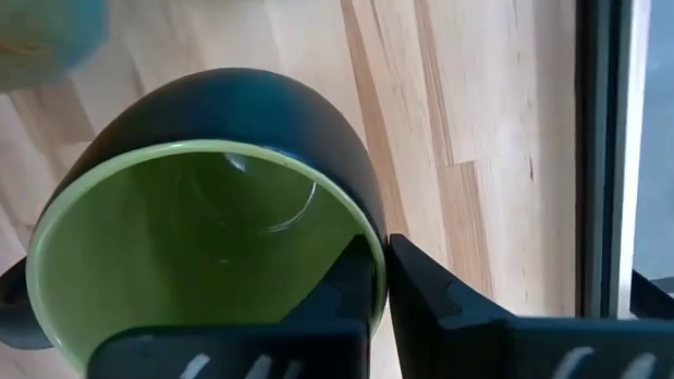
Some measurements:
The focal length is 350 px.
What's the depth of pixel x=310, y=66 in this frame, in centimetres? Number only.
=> 23.1
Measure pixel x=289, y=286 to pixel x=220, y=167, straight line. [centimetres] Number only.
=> 5.9
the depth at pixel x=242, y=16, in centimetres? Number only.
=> 22.2
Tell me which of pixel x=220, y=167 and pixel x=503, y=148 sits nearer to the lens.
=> pixel x=220, y=167
